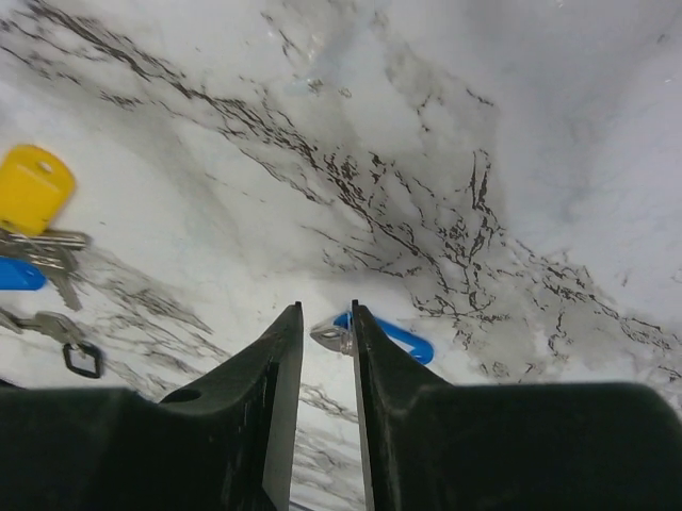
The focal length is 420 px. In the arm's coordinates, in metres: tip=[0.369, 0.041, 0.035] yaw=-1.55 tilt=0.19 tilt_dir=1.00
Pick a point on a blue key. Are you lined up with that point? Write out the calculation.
Blue key: at (19, 276)
Going straight down, the gripper lands at: (335, 274)
Error right in the image: about -0.151 m
Error up in the image: about -0.022 m
Image right, in the arm's axes = (cos(yaw), sin(yaw)) = (cos(-1.55), sin(-1.55)) = (0.021, -1.000)
Image up, in the arm's axes = (-sin(yaw), cos(yaw)) = (1.000, 0.021)
Move = error right * image right + error up * image up = -0.151 * (0.021, -1.000) + (-0.022) * (1.000, 0.021) = (-0.025, 0.151) m
Goal = tip + move = (0.369, 0.041) + (-0.025, 0.151) = (0.344, 0.192) m
Length of the move = sqrt((-0.025)^2 + 0.151^2) = 0.153 m
Lined up (within 0.02 m)? 0.153 >= 0.02, so no
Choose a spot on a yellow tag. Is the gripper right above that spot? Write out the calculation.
Yellow tag: at (36, 183)
Going straight down, the gripper lands at: (335, 274)
Error right in the image: about -0.107 m
Error up in the image: about 0.035 m
Image right, in the arm's axes = (cos(yaw), sin(yaw)) = (cos(-1.55), sin(-1.55)) = (0.021, -1.000)
Image up, in the arm's axes = (-sin(yaw), cos(yaw)) = (1.000, 0.021)
Move = error right * image right + error up * image up = -0.107 * (0.021, -1.000) + 0.035 * (1.000, 0.021) = (0.033, 0.108) m
Goal = tip + move = (0.369, 0.041) + (0.033, 0.108) = (0.402, 0.149) m
Length of the move = sqrt(0.033^2 + 0.108^2) = 0.113 m
Lined up (within 0.02 m)? 0.113 >= 0.02, so no
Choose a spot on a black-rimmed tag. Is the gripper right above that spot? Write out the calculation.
Black-rimmed tag: at (83, 359)
Going straight down, the gripper lands at: (335, 274)
Error right in the image: about -0.142 m
Error up in the image: about -0.080 m
Image right, in the arm's axes = (cos(yaw), sin(yaw)) = (cos(-1.55), sin(-1.55)) = (0.021, -1.000)
Image up, in the arm's axes = (-sin(yaw), cos(yaw)) = (1.000, 0.021)
Move = error right * image right + error up * image up = -0.142 * (0.021, -1.000) + (-0.080) * (1.000, 0.021) = (-0.083, 0.140) m
Goal = tip + move = (0.369, 0.041) + (-0.083, 0.140) = (0.286, 0.181) m
Length of the move = sqrt((-0.083)^2 + 0.140^2) = 0.163 m
Lined up (within 0.02 m)? 0.163 >= 0.02, so no
